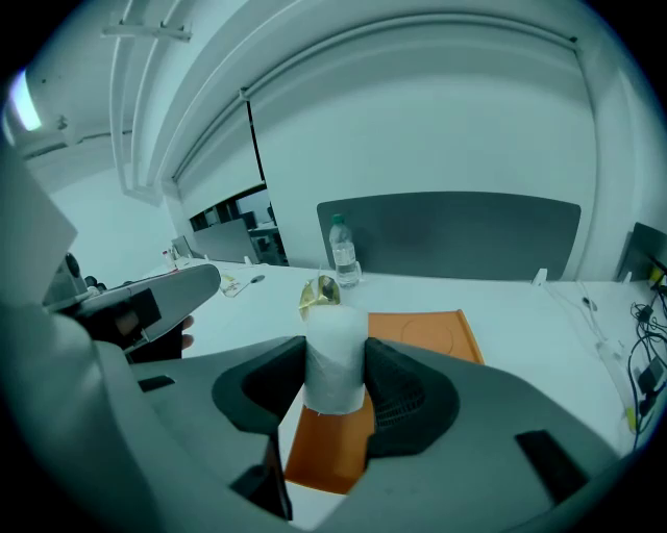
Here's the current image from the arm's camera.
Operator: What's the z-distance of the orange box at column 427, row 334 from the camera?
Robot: 22 cm
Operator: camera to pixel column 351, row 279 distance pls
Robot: 48 cm
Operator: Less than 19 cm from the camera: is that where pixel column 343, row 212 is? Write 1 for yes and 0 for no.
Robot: 0
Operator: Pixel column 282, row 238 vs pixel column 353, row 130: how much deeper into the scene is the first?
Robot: 48 cm
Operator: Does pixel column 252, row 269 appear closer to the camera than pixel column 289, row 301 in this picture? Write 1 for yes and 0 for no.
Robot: 0
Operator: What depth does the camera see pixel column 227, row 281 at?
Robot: 71 cm
